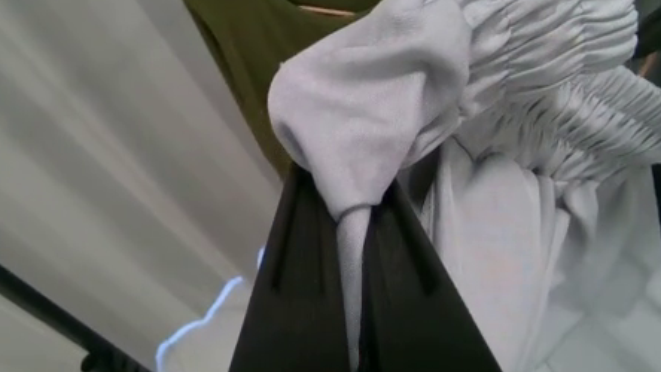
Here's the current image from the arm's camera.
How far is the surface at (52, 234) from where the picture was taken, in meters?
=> 1.101 meters.
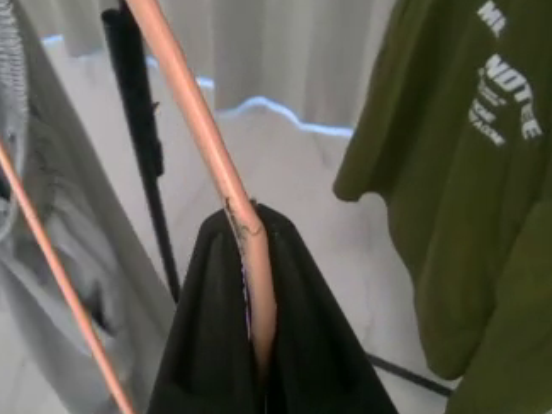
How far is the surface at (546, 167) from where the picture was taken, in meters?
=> 0.473 meters.
